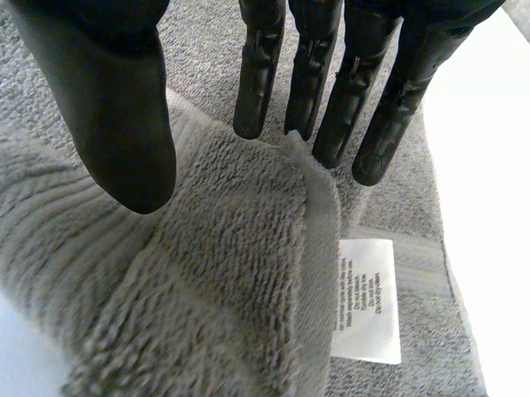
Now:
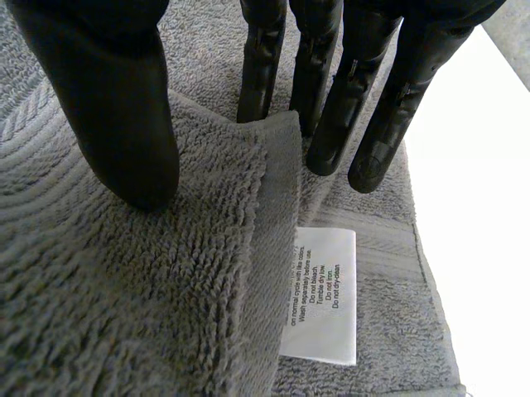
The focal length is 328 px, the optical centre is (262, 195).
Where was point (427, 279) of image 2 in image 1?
[455, 295]
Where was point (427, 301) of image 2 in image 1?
[455, 315]
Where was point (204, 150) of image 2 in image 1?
[251, 176]
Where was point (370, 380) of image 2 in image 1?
[400, 388]
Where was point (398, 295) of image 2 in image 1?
[427, 310]
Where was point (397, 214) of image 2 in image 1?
[426, 232]
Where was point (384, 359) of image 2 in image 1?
[413, 369]
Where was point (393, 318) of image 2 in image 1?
[422, 332]
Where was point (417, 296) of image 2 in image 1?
[445, 311]
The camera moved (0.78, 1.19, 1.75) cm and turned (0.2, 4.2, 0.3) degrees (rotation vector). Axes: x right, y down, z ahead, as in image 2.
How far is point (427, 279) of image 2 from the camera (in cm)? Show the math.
Match in image 1: (455, 295)
Lens distortion: small
With the camera's turn undone = (455, 295) rotated by (-0.2, -4.2, -0.3) degrees = (425, 291)
Parallax in y = 291 - 279 = 12 px
Pixels from centre = 291 - 195 = 96 px
Depth = (focal length × move down - pixels from centre × move ahead) / parallax = (328 × 1.19 - 96 × 1.75) / 12 = (390.32 - 168) / 12 = 222.32 / 12 = 18.5 cm
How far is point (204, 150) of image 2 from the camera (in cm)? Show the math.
Match in image 1: (251, 176)
Lens distortion: small
With the camera's turn undone = (251, 176) rotated by (-0.2, -4.2, -0.3) degrees = (227, 177)
Parallax in y = 177 - 150 = 27 px
Pixels from centre = 177 - 195 = -18 px
Depth = (focal length × move down - pixels from centre × move ahead) / parallax = (328 × 1.19 - (-18) × 1.75) / 27 = (390.32 - (-31.5)) / 27 = 421.82 / 27 = 15.6 cm
